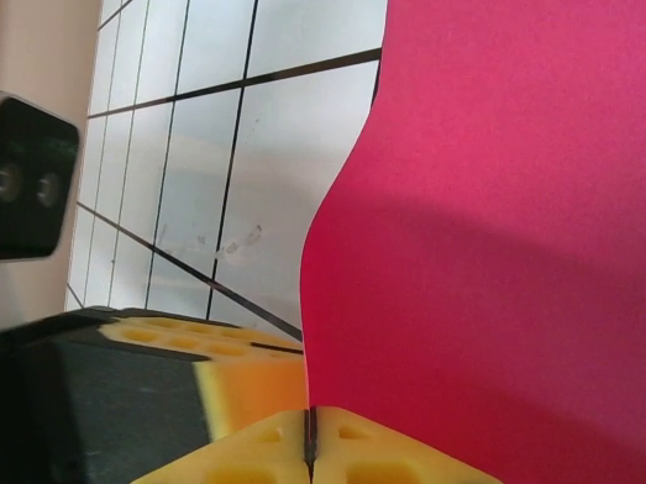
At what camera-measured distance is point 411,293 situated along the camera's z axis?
0.434 feet

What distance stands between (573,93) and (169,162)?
0.853 feet

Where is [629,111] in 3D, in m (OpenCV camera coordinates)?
(0.060, -0.025, 0.098)

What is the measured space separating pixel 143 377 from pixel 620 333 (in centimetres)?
10.1

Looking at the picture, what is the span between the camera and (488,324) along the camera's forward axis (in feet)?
0.375

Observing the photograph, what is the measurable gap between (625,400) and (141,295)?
0.310 m

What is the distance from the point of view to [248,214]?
22.2 cm

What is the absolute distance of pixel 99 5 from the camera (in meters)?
0.581

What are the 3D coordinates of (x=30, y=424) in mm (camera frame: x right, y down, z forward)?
(-73, 45, 116)

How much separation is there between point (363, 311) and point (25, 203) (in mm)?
98

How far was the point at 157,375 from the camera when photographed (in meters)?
0.111

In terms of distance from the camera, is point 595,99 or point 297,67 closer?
point 595,99

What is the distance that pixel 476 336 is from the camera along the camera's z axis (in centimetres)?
11.6

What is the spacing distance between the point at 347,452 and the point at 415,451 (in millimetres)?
10

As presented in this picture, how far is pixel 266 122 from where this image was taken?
21.6 cm

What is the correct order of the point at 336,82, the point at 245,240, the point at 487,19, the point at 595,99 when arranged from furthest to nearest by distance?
the point at 245,240 → the point at 336,82 → the point at 487,19 → the point at 595,99

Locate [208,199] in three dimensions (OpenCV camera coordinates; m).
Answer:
(-0.062, -0.023, 0.260)

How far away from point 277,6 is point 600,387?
0.638 ft

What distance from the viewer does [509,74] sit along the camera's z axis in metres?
0.119

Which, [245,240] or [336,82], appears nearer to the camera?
[336,82]

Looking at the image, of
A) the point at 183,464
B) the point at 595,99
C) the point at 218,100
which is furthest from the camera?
the point at 218,100

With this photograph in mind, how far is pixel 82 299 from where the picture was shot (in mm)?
505

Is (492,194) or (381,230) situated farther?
(381,230)
